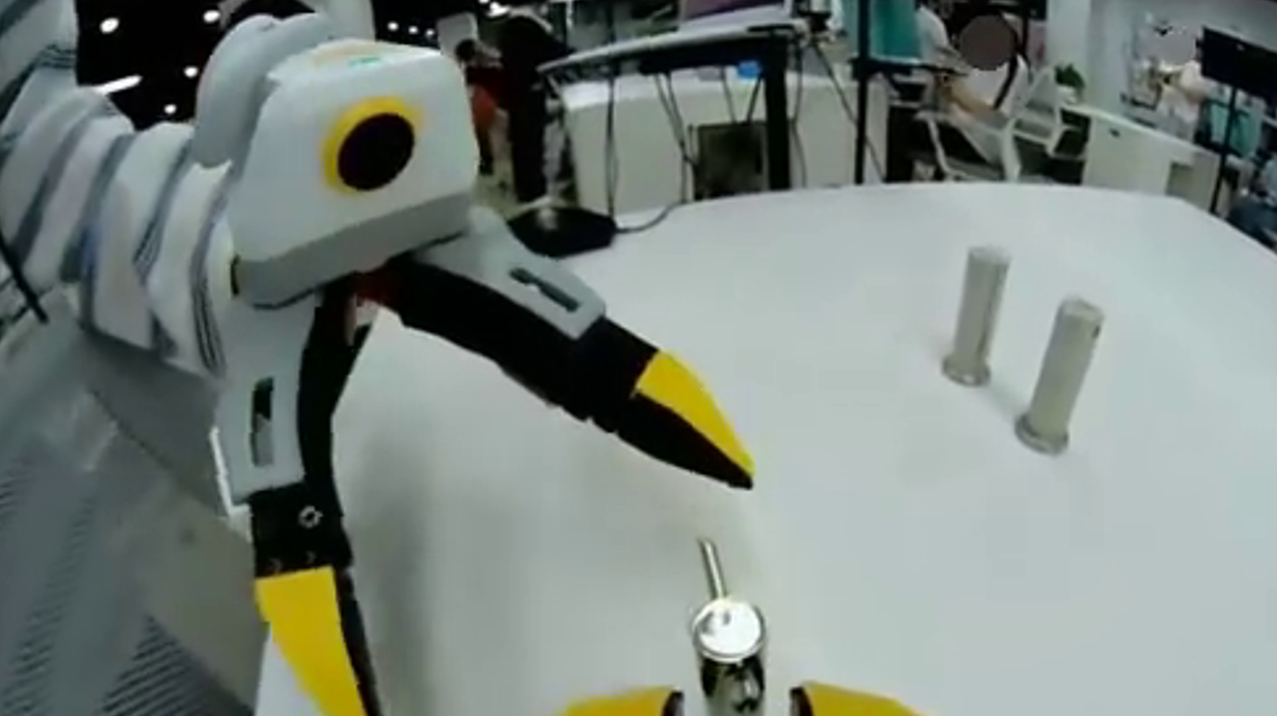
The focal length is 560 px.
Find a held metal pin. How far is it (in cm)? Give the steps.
Position in the image: (732, 672)
Edges: (697, 654), (765, 651)
Span in the image = sqrt((765 - 697)^2 + (654 - 651)^2) = 68 px
Physical span: about 1.2 cm
Depth = focal length * physical span / span in the image = 560 * 1.2 / 68 = 9.9 cm
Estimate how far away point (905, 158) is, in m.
2.03
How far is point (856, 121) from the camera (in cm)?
166.6
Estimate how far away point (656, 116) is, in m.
1.59
